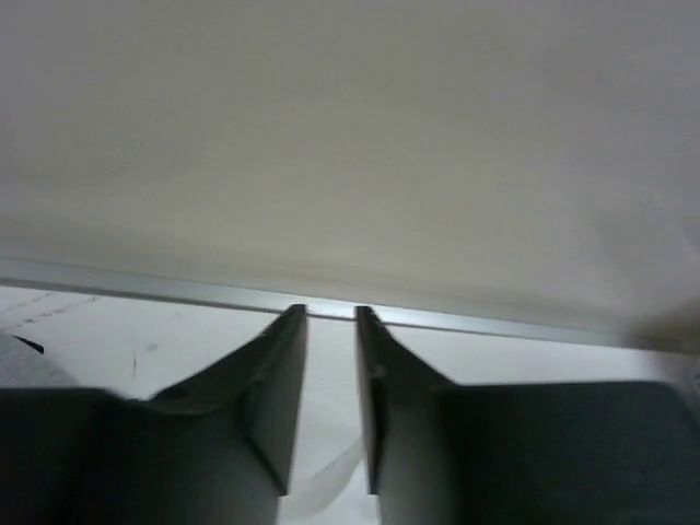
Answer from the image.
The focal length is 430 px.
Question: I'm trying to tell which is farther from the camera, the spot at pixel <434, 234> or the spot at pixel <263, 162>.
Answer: Looks like the spot at pixel <434, 234>.

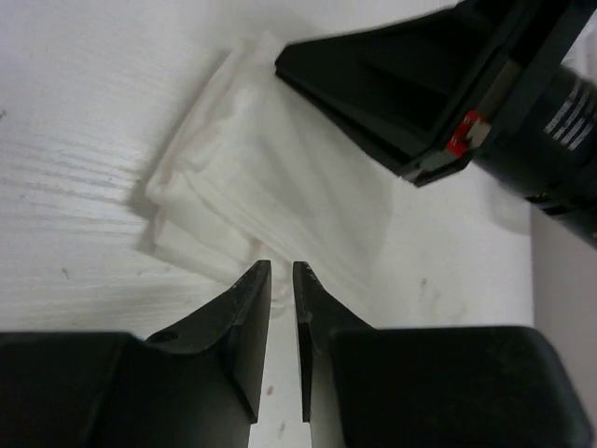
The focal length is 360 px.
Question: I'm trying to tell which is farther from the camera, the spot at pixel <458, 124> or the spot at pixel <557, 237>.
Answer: Looks like the spot at pixel <557, 237>.

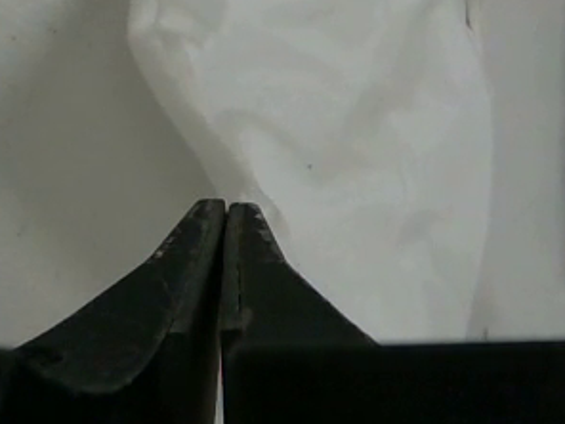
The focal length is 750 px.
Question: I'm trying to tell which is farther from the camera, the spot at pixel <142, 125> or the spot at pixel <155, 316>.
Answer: Looks like the spot at pixel <142, 125>.

